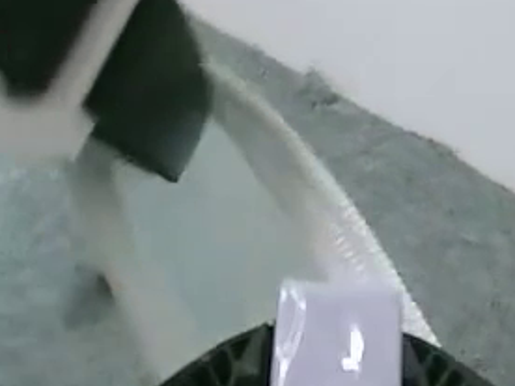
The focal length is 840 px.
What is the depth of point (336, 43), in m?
0.562
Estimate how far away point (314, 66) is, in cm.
58.2
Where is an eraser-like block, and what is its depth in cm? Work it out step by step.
Position in the image: (338, 362)
Endpoints: (271, 383), (402, 383)
Apparent size = 402 − 271 = 131 px
Physical size ≈ 1.7 cm
Depth = focal length × physical size ÷ apparent size = 840 × 1.7 ÷ 131 = 10.9 cm
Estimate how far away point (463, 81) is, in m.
0.516
